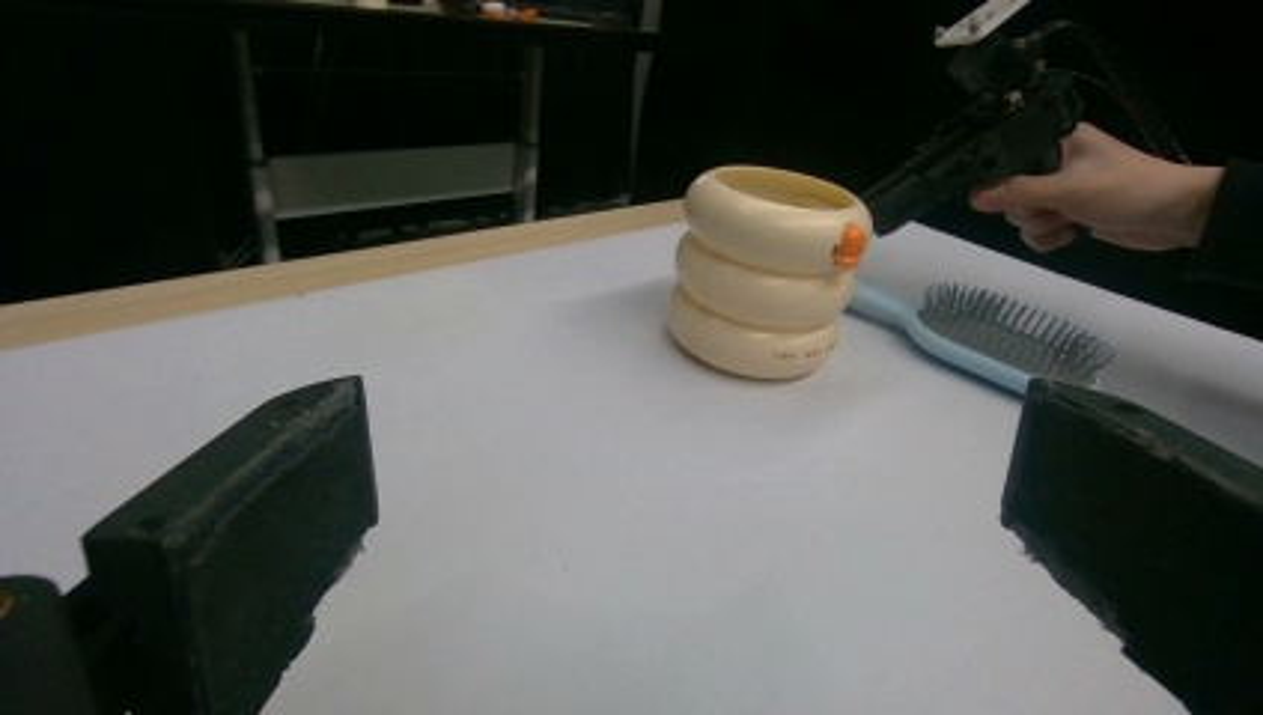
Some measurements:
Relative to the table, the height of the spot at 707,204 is 9.1 cm.
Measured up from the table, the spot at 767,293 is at 5.7 cm.
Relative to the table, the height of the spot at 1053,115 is 15.2 cm.
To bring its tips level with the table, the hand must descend 12.5 cm.
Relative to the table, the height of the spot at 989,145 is 12.9 cm.
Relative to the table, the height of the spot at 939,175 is 10.4 cm.
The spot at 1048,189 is 11.0 cm above the table.
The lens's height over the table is 18.8 cm.
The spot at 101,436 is 0.0 cm above the table.
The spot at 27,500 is 0.0 cm above the table.
